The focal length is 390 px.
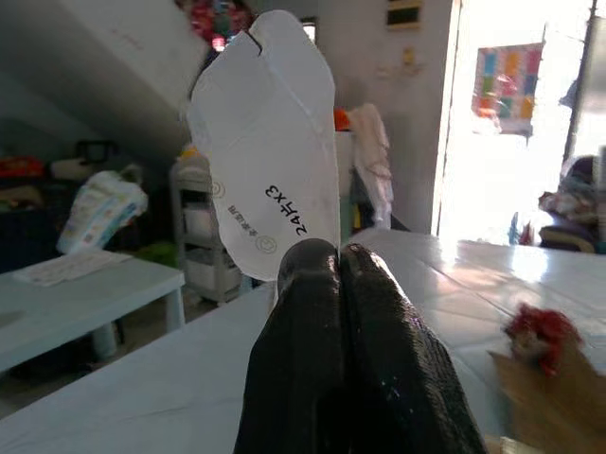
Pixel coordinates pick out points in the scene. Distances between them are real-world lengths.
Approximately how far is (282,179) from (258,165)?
0.035ft

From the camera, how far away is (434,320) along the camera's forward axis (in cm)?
42.3

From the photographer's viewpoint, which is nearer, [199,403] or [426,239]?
[199,403]

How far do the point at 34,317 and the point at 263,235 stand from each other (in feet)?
3.468

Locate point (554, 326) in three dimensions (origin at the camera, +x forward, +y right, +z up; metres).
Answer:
(0.328, 0.213, -0.087)

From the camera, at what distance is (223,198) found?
15.2 cm

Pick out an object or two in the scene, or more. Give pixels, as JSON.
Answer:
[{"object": "clear wrapper", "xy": [270, 142]}]

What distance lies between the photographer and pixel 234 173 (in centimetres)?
14.7

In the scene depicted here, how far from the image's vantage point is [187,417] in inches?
10.26

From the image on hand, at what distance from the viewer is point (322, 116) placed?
131 millimetres

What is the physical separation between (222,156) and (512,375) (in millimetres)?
277

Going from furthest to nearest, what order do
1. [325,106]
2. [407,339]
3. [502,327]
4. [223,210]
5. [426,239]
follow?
[426,239]
[502,327]
[223,210]
[325,106]
[407,339]

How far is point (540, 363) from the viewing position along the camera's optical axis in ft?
1.028

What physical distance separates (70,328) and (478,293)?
2.982 ft

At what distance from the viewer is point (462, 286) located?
0.527 m

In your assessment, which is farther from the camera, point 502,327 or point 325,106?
point 502,327

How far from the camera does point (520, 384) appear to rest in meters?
0.284

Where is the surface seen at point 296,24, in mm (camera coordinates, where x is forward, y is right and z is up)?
(134, -3, 71)
